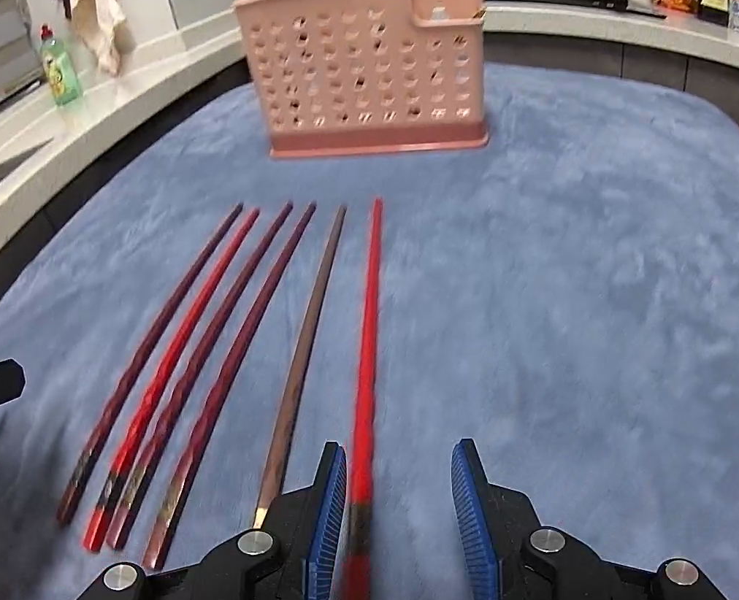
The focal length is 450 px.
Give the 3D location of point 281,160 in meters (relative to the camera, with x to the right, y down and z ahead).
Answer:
(-0.076, -0.121, 0.374)

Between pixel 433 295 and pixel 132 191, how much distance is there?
340mm

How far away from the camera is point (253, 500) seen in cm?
16.1

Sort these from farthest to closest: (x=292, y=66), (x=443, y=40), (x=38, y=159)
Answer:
(x=38, y=159) > (x=292, y=66) > (x=443, y=40)

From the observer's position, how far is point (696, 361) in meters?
0.170

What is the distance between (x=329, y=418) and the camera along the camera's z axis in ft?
0.604

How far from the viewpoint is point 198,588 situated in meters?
0.061

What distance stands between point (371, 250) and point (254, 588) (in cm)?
20.7

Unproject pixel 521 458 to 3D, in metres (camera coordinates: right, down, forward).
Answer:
(0.057, 0.059, 0.157)

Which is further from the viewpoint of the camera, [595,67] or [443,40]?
[595,67]

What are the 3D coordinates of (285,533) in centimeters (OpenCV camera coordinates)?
(-1.7, 4.6, 8.0)

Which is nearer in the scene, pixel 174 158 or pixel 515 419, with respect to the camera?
pixel 515 419

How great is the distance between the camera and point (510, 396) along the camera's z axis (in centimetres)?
17.8

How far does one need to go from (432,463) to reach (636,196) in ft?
0.771

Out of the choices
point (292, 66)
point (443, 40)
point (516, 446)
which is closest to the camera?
point (516, 446)

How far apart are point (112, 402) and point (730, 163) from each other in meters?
0.493

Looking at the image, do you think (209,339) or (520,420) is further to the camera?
(209,339)

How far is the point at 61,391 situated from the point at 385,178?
259 millimetres

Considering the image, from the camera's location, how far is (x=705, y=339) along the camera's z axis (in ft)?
0.582

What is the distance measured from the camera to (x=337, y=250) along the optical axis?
266 mm

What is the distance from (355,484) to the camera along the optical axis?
15.9cm

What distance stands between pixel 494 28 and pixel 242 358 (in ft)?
2.213

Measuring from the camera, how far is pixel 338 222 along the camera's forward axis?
283 millimetres
